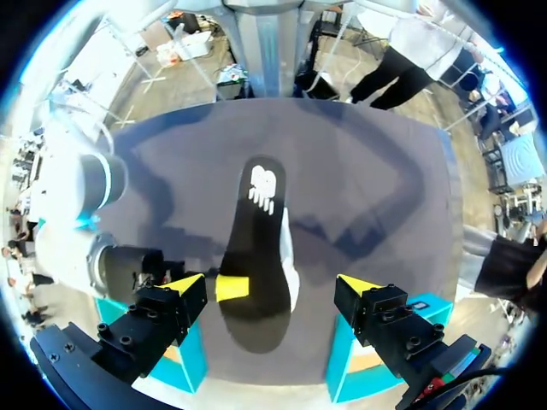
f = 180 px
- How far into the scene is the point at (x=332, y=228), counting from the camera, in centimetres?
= 45.1
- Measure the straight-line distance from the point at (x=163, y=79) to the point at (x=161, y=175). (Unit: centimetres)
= 193.7
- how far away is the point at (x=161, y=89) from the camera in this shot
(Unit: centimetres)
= 140.2
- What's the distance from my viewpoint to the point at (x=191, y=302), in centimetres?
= 8.4
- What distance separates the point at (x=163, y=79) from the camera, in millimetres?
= 1418
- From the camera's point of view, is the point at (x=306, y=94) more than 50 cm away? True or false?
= True
